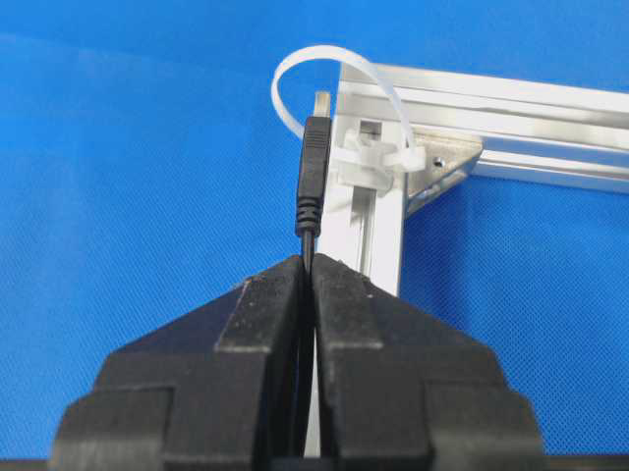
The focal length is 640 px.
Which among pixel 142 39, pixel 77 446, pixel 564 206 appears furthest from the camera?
pixel 142 39

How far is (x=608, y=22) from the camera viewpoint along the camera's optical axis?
0.314 m

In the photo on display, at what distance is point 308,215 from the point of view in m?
0.143

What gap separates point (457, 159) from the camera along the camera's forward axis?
243mm

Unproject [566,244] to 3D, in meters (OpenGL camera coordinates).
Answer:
(0.103, 0.000, -0.257)

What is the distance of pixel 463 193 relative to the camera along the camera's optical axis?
0.265 meters

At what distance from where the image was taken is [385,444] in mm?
77

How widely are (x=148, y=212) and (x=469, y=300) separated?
130mm

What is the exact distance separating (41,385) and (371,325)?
0.161 metres

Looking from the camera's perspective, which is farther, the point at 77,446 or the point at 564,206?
the point at 564,206

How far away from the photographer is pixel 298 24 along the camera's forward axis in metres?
0.304

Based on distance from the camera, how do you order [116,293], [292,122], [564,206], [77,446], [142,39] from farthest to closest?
[142,39] → [564,206] → [116,293] → [292,122] → [77,446]

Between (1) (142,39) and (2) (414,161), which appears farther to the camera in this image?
(1) (142,39)

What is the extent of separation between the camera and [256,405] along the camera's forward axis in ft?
0.270

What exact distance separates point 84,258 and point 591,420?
0.196 metres

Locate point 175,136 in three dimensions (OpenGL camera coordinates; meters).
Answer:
(-0.057, 0.046, -0.272)

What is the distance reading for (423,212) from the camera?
0.260m

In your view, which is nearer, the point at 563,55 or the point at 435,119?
the point at 435,119

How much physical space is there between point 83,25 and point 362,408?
27.3 centimetres

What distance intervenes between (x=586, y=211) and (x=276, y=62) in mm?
150

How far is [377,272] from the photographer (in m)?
0.218

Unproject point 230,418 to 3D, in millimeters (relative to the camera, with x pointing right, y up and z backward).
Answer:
(-10, -22, -81)
